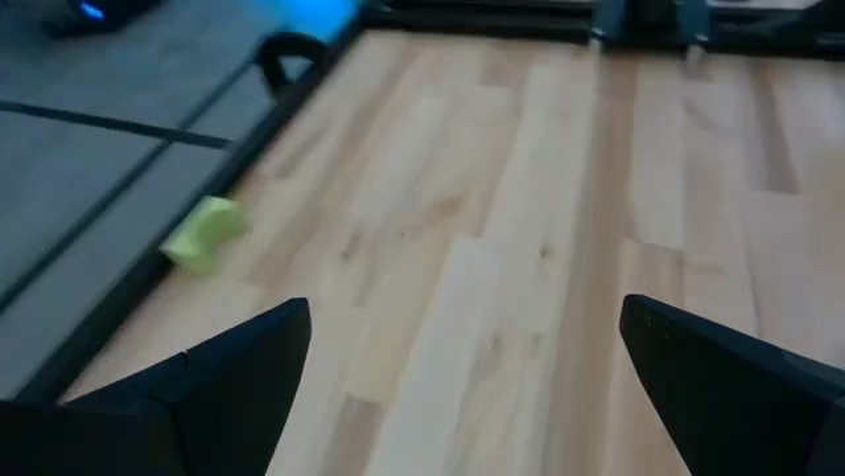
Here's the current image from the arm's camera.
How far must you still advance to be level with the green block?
24.7 centimetres
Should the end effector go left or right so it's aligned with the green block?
Left
